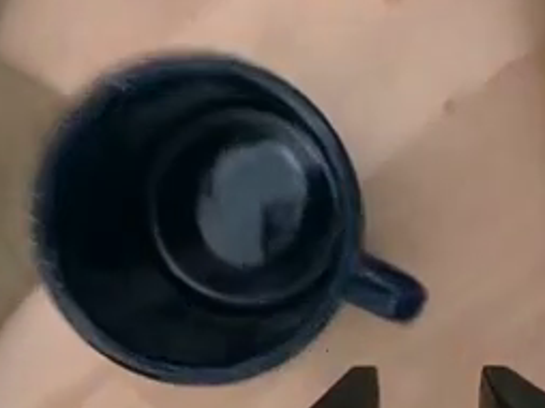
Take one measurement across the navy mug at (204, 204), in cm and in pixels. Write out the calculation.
True span ≈ 9.8 cm
Endpoints: (152, 60), (265, 373)
Span in pixels = √((265 - 152)² + (373 - 60)²) = 333 px
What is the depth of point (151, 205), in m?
0.256
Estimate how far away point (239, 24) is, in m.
0.285
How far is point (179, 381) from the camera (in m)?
0.216
